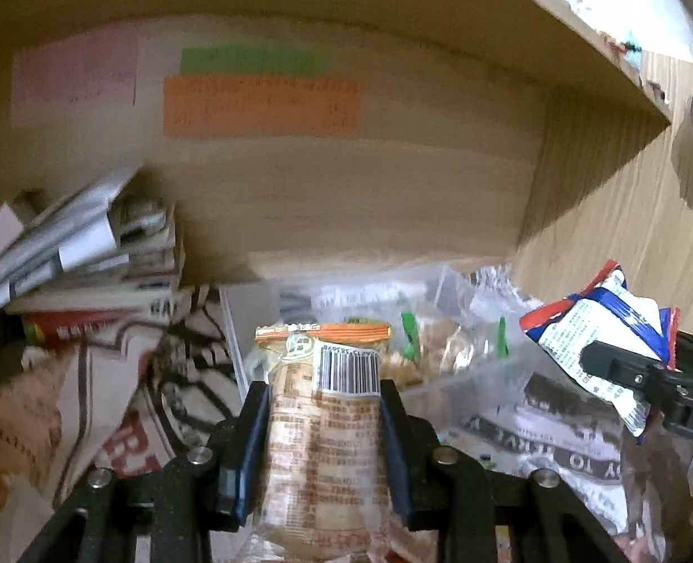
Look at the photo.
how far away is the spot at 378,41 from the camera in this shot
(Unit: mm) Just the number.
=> 306
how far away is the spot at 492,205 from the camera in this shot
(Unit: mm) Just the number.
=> 477
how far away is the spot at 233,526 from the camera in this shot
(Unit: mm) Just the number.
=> 60
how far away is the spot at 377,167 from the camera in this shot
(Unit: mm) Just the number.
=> 385
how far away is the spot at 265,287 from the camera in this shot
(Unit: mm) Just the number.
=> 335
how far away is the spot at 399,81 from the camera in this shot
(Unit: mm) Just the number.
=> 339
